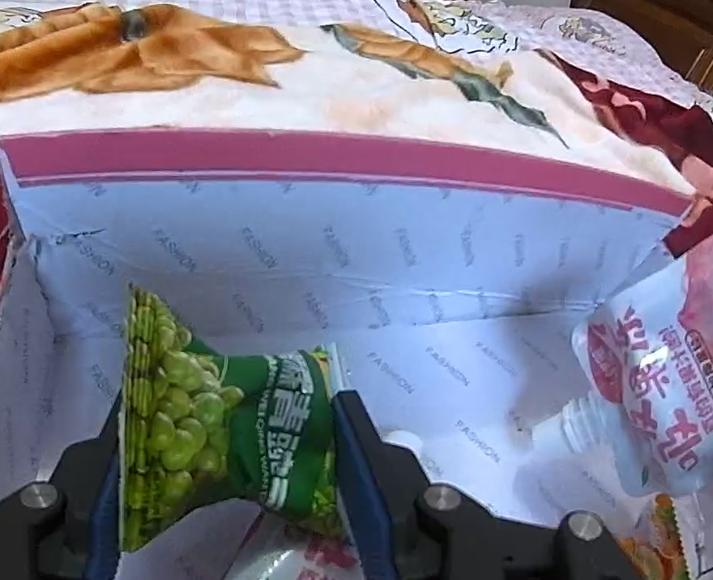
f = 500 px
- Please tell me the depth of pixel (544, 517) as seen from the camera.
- Approximately 17 cm
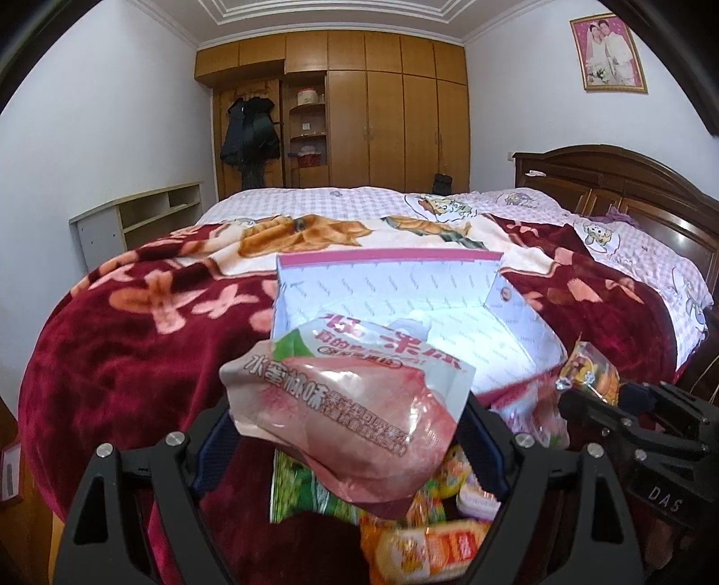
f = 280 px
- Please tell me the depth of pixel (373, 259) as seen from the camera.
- Approximately 29 cm
